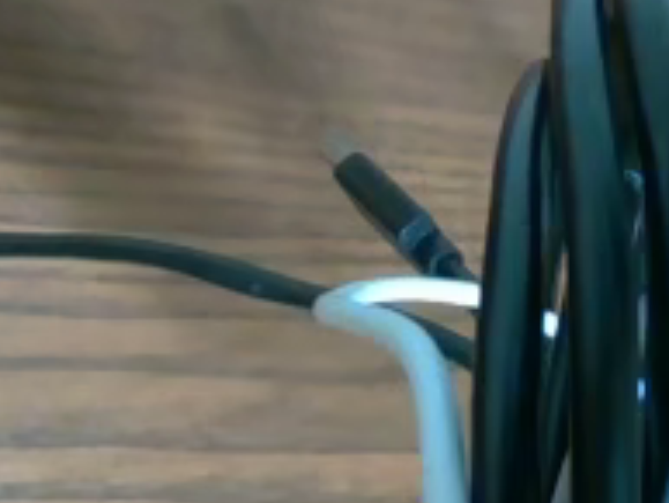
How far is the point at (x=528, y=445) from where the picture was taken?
Around 7.7cm.
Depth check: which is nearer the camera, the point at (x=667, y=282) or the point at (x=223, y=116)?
The point at (x=667, y=282).
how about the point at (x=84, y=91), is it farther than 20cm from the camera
Yep
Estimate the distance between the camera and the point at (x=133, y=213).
27.8cm.
